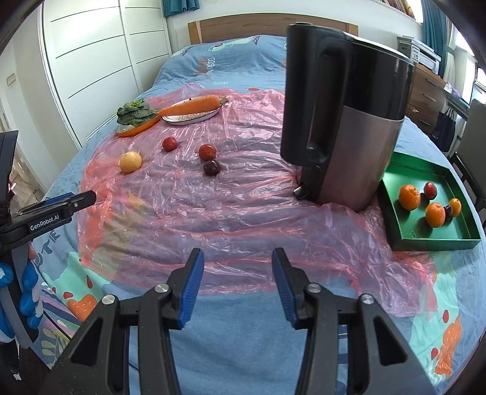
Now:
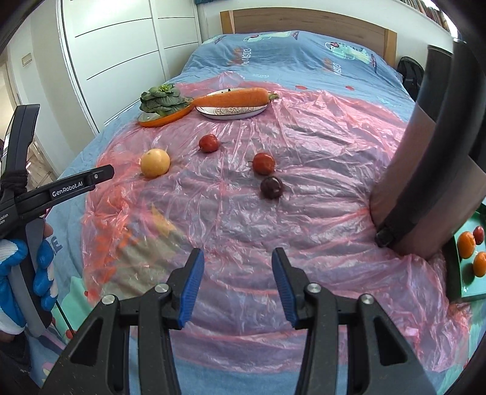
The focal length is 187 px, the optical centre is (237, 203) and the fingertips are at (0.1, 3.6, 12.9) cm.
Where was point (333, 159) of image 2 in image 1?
[262, 142]
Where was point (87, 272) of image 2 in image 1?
[81, 245]
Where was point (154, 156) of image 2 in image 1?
[129, 158]
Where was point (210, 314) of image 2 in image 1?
[164, 252]
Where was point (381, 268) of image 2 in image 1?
[297, 213]
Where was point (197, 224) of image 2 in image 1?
[159, 197]
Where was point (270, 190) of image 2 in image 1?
[210, 169]
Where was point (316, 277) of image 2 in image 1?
[238, 220]
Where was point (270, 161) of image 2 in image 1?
[211, 149]
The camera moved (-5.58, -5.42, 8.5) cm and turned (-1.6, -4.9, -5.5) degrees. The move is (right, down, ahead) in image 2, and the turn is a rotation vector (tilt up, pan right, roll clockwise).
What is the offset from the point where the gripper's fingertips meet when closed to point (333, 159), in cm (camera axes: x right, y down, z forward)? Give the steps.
Same point in image 1: (262, 142)
Lens distortion: too large to triangulate
Depth ≈ 25.5 cm
Right of the camera ≈ 14.8 cm
Down from the camera ≈ -6.9 cm
Offset = (right, down, depth) - fingertips = (14.8, -6.9, 25.5) - (0.1, 3.6, 12.9) = (14.7, -10.5, 12.6) cm
Between the fingers? no
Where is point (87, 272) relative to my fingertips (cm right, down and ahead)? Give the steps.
Same point in image 1: (81, 245)
Lens distortion: too large to triangulate
Depth ≈ 18.4 cm
Right of the camera ≈ -20.9 cm
Down from the camera ≈ 9.6 cm
Offset = (right, down, depth) - fingertips = (-20.9, 9.6, 18.4) - (0.1, 3.6, 12.9) = (-21.0, 6.0, 5.5) cm
Between the fingers? no
